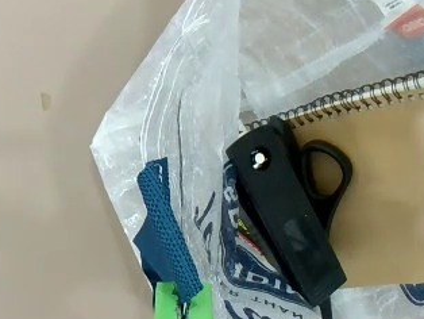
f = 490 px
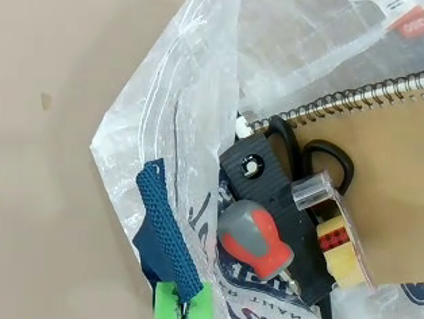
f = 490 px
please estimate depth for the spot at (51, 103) About 35.2 cm from the camera.
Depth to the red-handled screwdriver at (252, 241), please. About 25.1 cm.
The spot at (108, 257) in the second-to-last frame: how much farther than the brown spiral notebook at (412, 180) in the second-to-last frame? My estimate is 7.6 cm.
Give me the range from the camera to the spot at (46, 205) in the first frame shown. It's roughly 34.7 cm from the lens.
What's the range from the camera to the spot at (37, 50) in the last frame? It's about 35.1 cm away.
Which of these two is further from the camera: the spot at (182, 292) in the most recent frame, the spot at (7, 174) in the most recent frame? Looks like the spot at (7, 174) in the most recent frame.
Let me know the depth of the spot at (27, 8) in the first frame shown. Somewhere near 35.0 cm.
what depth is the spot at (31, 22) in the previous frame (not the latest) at Roughly 35.1 cm.
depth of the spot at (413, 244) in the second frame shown It's about 29.6 cm away.
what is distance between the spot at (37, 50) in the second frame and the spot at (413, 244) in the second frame My estimate is 30.1 cm.
